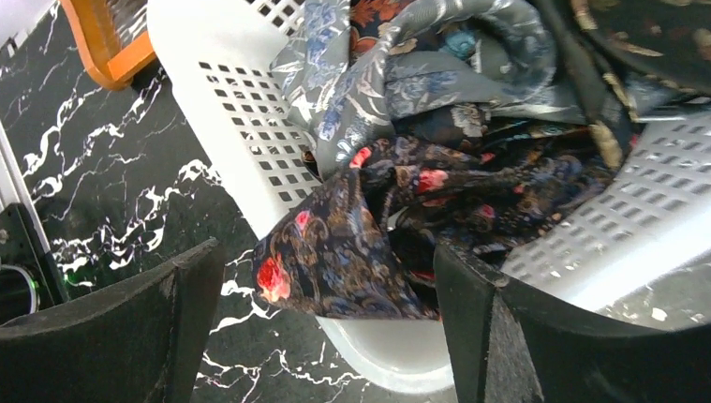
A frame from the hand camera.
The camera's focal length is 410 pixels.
The point at (500, 141) appears at a camera distance of 21.4cm.
The point at (408, 369) appears at a camera distance of 17.7cm.
The point at (608, 201) appears at a camera distance of 18.6cm.
